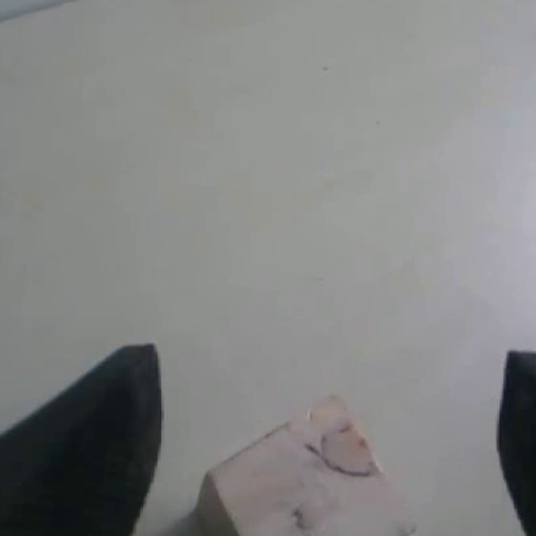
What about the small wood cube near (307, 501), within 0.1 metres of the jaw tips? yes
